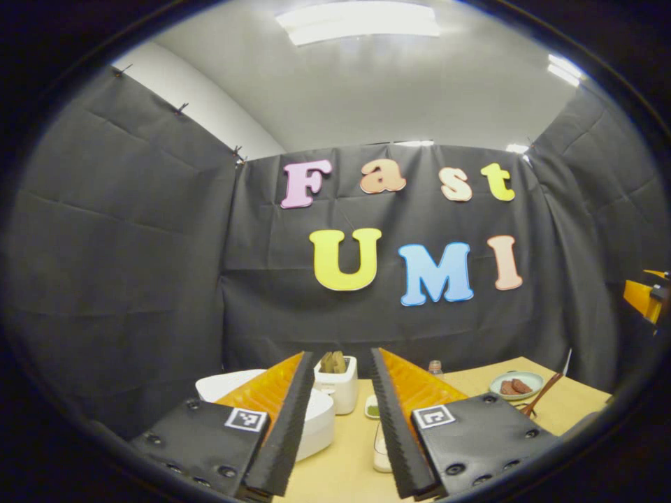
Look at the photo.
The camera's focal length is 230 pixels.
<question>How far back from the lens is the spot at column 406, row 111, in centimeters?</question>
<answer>about 210.5 cm</answer>
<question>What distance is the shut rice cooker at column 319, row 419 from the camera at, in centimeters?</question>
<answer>about 31.7 cm</answer>
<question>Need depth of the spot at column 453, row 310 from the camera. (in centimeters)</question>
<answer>about 89.6 cm</answer>
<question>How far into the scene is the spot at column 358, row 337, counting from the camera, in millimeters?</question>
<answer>about 956 mm</answer>
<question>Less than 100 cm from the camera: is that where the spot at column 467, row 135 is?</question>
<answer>nope</answer>
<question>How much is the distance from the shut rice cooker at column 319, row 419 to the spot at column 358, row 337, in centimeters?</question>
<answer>about 65.8 cm</answer>
